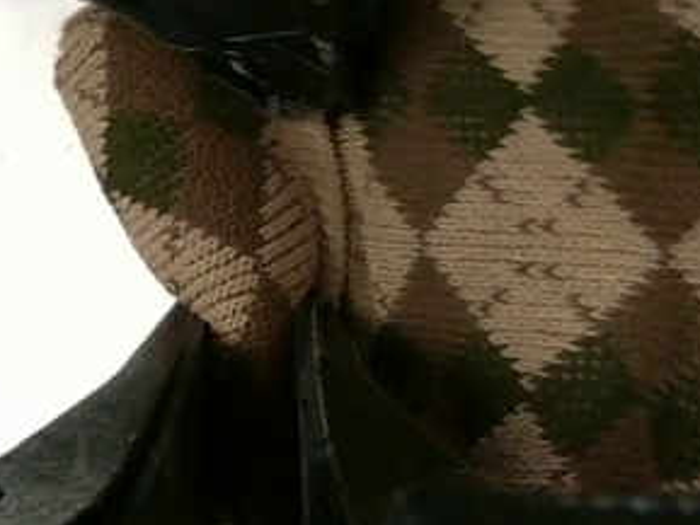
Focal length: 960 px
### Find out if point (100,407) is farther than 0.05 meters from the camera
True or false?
true

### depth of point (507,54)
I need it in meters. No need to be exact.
0.12 meters

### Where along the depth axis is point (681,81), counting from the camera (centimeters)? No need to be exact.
11 centimeters

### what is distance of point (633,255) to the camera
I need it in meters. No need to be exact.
0.12 meters

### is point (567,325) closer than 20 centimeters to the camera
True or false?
true

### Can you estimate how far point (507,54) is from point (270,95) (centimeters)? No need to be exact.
3 centimeters

